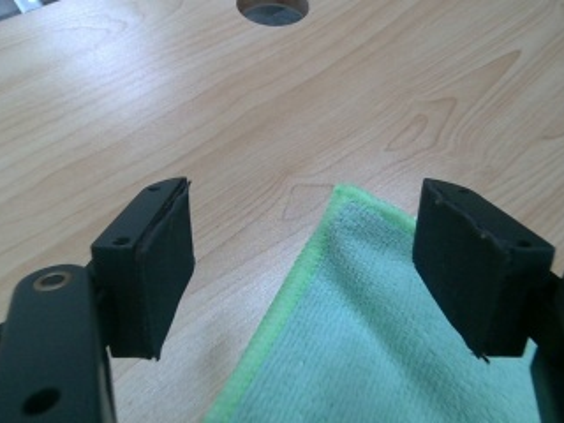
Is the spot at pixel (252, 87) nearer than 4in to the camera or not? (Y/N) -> N
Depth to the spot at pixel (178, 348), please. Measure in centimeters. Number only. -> 14.6
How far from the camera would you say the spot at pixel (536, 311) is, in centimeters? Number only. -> 7.6
